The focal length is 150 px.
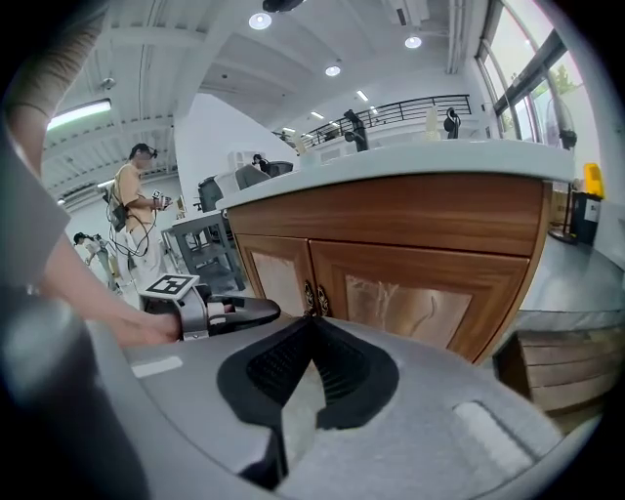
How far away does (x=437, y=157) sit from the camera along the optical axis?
88 mm

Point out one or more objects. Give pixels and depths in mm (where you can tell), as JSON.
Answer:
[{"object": "metal table", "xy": [199, 245], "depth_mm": 1298}, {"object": "wooden crate", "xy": [567, 362]}, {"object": "person", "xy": [133, 195]}]

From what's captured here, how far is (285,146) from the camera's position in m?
4.405

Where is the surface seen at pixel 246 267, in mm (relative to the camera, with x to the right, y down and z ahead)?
(-198, 61, 433)

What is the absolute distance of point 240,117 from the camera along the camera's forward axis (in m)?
3.034

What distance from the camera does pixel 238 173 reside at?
49.43 inches

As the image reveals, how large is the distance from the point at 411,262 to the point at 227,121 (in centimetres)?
467.1

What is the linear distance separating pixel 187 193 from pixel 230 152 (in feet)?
5.583

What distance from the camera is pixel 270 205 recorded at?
0.252 metres

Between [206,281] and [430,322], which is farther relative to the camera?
[206,281]

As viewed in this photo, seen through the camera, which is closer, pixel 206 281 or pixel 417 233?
pixel 417 233

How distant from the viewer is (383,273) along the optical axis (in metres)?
0.176

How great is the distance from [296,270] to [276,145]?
5070 mm

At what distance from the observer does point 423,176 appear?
10.9 cm

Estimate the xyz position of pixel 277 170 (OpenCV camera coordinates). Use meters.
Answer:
(-0.448, -1.045, 1.856)

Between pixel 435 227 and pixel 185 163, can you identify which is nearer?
pixel 435 227

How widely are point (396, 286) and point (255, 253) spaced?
1.066 ft

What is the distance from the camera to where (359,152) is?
124mm
